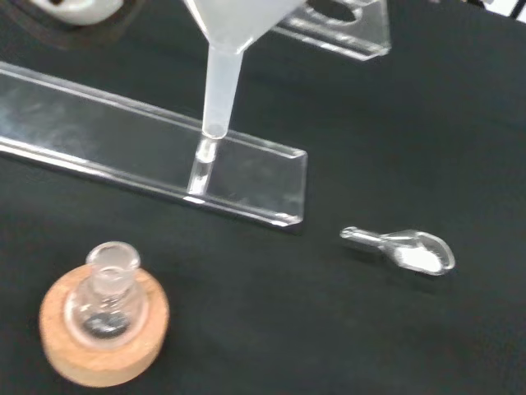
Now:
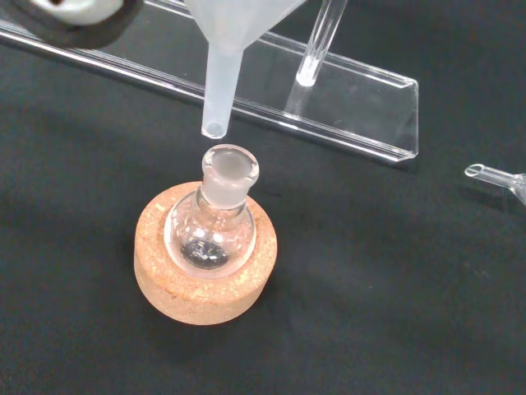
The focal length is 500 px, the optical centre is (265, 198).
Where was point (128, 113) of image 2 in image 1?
[43, 197]
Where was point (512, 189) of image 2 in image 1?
[380, 247]
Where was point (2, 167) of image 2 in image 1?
out of view
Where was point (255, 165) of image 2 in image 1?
[136, 257]
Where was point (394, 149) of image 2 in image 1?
[282, 215]
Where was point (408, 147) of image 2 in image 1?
[294, 213]
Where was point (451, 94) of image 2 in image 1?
[336, 161]
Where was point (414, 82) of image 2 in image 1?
[304, 153]
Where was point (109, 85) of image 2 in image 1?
[27, 173]
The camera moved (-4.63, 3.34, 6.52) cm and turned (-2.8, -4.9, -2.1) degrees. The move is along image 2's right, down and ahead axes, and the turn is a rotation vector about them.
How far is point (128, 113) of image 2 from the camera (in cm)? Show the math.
Same point in image 1: (43, 197)
Lens distortion: small
With the camera's turn undone = (43, 197) rotated by (2.8, 4.9, 2.1) degrees = (93, 166)
Shift in y = 166 − 113 = 53 px
Pixels from centre = 166 − 198 = -32 px
Depth = (focal length × move down − pixels from centre × move ahead) ÷ shift = (500 × 3.34 − (-32) × 6.52) ÷ 53 = (1670 − (-208.64)) ÷ 53 = 1878.64 ÷ 53 = 35.4 cm
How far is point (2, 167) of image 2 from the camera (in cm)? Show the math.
Same point in image 1: out of view, so can't triangulate
Depth ≈ 30.4 cm
